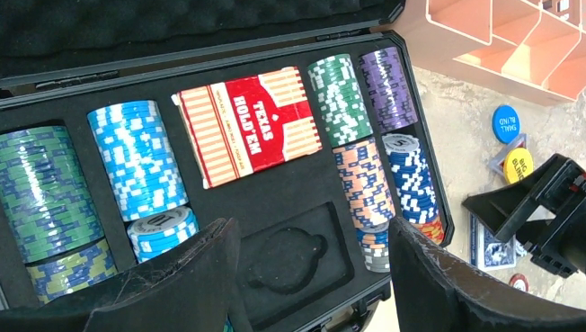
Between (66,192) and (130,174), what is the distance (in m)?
0.033

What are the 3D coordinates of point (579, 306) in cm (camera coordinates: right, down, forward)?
(43.0, 21.2, 53.6)

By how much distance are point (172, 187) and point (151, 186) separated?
0.012 metres

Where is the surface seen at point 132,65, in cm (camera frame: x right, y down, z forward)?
(-9.8, -6.2, 24.8)

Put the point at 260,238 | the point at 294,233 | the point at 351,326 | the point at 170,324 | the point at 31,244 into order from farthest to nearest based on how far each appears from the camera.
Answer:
the point at 351,326 > the point at 294,233 > the point at 260,238 > the point at 31,244 > the point at 170,324

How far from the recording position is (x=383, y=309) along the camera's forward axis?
0.386 meters

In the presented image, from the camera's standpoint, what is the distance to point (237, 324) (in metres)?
0.271

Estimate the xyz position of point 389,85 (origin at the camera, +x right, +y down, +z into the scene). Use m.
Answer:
(0.082, -0.067, 0.317)

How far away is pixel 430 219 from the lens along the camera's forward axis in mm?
335

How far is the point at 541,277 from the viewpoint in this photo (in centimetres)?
49.9

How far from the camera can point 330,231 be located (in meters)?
0.317

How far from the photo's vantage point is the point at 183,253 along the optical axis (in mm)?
106

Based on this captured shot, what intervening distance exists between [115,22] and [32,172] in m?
0.099

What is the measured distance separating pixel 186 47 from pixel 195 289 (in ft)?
0.670

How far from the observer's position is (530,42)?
17.68 inches

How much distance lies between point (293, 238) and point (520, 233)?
0.254m

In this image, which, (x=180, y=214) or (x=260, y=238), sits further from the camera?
(x=260, y=238)

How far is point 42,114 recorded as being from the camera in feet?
0.766

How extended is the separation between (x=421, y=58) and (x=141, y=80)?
0.276 meters

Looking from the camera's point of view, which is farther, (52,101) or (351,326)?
(351,326)

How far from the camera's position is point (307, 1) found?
302 mm

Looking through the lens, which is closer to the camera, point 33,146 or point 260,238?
point 33,146

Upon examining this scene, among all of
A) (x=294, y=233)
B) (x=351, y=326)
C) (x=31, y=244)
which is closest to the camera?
(x=31, y=244)
